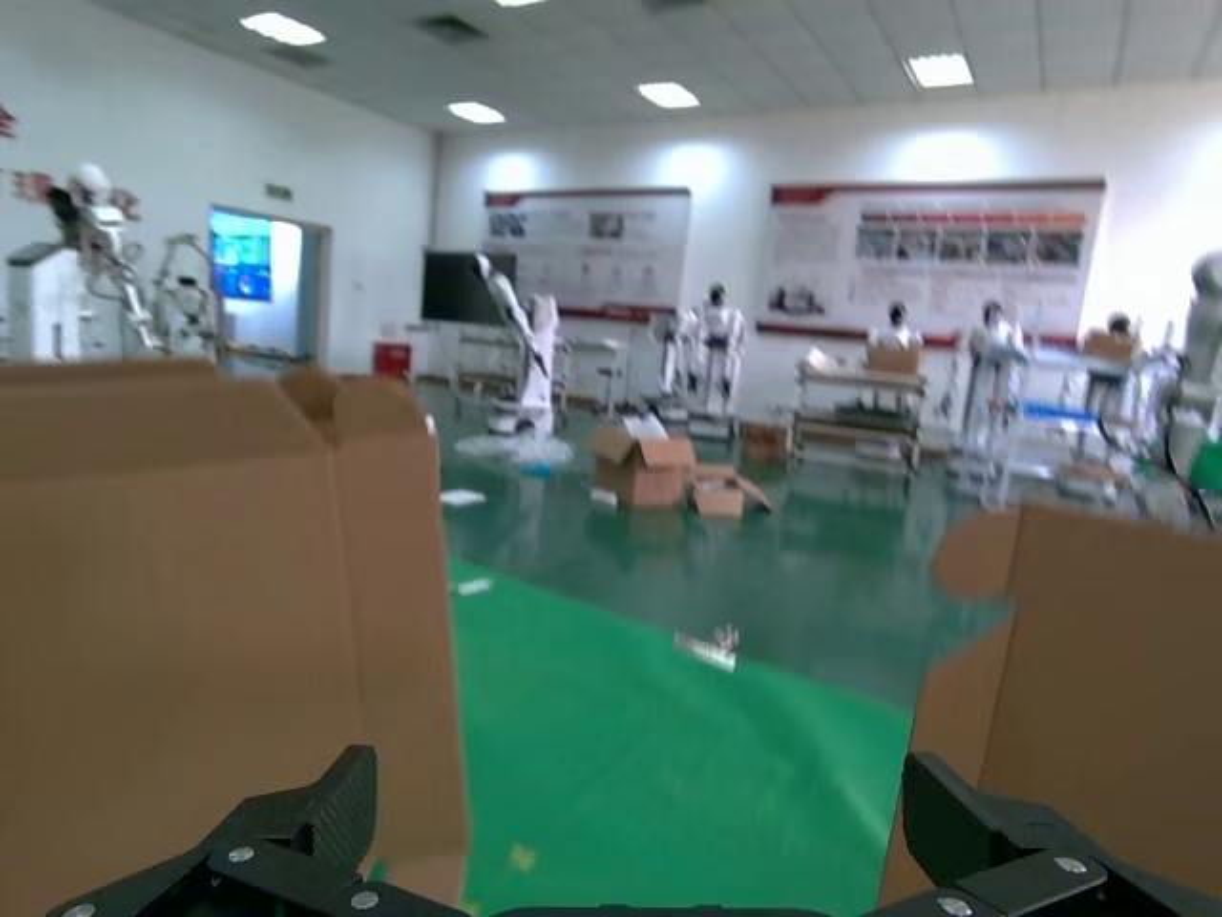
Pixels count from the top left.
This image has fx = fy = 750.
Length of the paper box at (642, 472) (longest side)? Answer: Estimated 0.36 meters.
the paper box at (642, 472) broader than 0.1 meters
(Y/N) Answer: Y
what is distance of the paper box at (642, 472) to the camera Answer: That's 2.82 meters.
